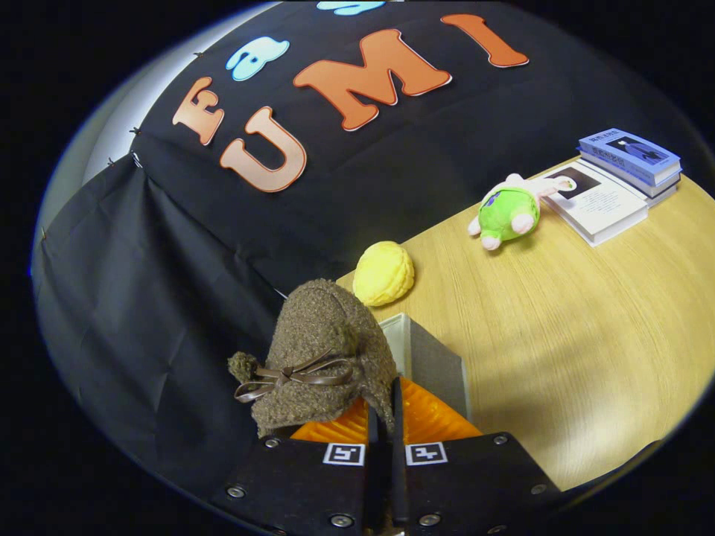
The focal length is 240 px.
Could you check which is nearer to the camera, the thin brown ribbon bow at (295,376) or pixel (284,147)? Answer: the thin brown ribbon bow at (295,376)
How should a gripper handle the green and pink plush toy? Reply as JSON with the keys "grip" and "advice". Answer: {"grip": "gentle", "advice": "Close softly around the body and avoid pulling on the limbs."}
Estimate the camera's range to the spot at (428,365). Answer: around 9 inches
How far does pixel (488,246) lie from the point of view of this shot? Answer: around 17 inches
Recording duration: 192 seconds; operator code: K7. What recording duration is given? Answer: The recording duration given is 192 seconds.
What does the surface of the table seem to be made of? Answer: Light-coloured wood or wood-effect laminate
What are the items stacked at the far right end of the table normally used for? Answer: They are books, which are normally used for reading.
